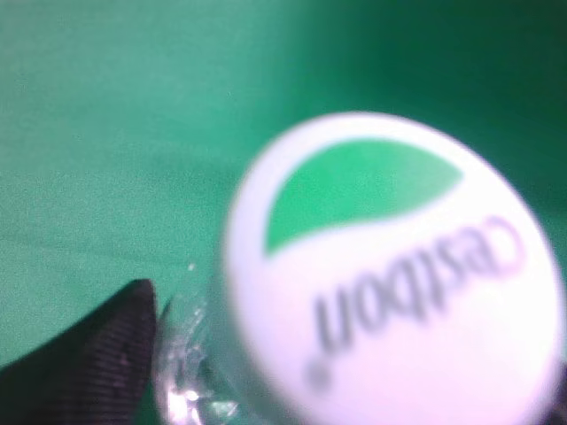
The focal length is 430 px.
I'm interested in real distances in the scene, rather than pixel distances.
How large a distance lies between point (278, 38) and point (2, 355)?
0.258m

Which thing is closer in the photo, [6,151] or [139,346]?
[139,346]

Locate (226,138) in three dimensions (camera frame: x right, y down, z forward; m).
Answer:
(-0.036, -0.037, 0.272)

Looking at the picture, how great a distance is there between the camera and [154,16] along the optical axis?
1.052 ft

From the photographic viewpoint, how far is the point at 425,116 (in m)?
0.300

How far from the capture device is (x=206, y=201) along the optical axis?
0.249 metres

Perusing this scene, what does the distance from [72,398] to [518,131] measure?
0.313 m

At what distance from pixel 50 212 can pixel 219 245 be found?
94mm

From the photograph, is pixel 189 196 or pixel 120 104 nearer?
pixel 189 196

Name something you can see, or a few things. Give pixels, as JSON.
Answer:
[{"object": "bottle", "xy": [395, 274]}]

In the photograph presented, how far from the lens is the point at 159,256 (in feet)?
0.754

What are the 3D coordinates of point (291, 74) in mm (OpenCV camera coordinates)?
(6, -86, 306)

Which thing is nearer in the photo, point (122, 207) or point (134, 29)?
point (122, 207)

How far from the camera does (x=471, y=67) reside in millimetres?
330

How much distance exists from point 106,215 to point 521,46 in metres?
0.332

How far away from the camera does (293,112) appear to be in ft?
0.950

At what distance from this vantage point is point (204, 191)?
9.92 inches

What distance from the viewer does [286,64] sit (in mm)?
311
